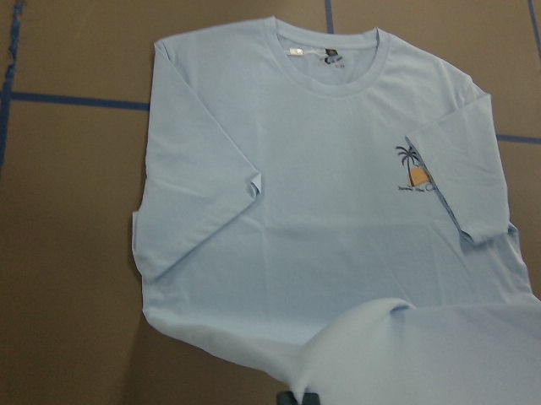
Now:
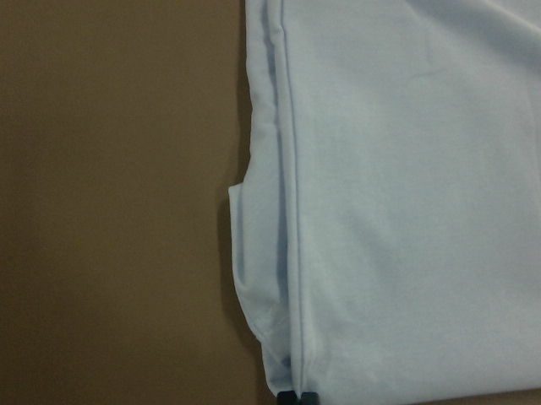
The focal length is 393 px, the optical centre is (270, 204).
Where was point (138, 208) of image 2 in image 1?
[105, 243]
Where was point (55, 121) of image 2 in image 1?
[71, 203]
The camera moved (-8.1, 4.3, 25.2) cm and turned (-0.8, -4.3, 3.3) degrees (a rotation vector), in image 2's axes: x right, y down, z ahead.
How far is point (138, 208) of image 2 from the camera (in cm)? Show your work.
Same point in image 1: (105, 243)
Lens distortion: small
Corrected for the turn = (105, 243) rotated by (0.8, 4.3, -3.3) degrees = (141, 245)
Disparity in y = 245 − 208 = 37 px
Pixels from centre = 245 − 204 = 41 px
Depth = (focal length × move down − pixels from centre × move ahead) ÷ disparity = (393 × 4.3 − 41 × 25.2) ÷ 37 = (1689.9 − 1033.2) ÷ 37 = 656.7 ÷ 37 = 17.7 cm
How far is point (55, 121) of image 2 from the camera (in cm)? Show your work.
Same point in image 1: (71, 203)
Lens distortion: small
Corrected for the turn = (71, 203) rotated by (0.8, 4.3, -3.3) degrees = (107, 208)
Disparity in y = 208 − 121 = 87 px
Pixels from centre = 208 − 204 = 4 px
Depth = (focal length × move down − pixels from centre × move ahead) ÷ disparity = (393 × 4.3 − 4 × 25.2) ÷ 87 = (1689.9 − 100.8) ÷ 87 = 1589.1 ÷ 87 = 18.3 cm
